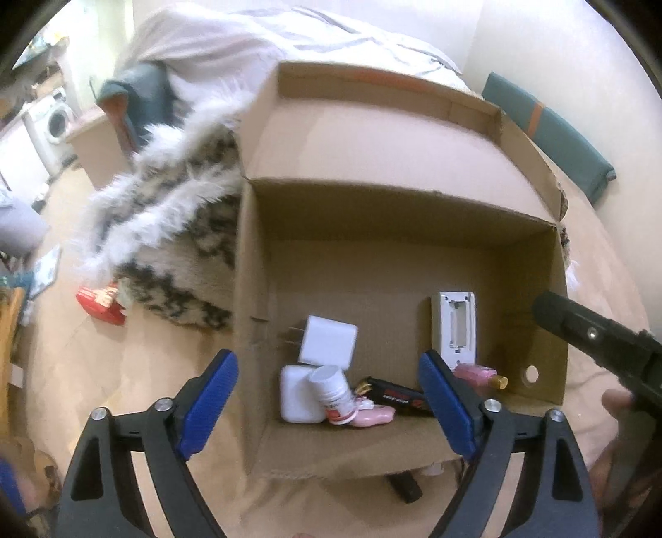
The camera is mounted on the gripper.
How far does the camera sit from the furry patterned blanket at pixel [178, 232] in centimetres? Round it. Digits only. 19
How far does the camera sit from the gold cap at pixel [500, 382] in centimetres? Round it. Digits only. 16
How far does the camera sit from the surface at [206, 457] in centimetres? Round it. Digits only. 17
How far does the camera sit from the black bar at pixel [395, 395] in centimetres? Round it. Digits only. 21
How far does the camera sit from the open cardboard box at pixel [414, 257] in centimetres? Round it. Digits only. 25
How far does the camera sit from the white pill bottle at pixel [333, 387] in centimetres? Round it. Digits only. 18
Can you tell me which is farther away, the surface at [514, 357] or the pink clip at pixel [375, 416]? surface at [514, 357]
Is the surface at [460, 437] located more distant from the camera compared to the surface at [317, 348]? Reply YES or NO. NO
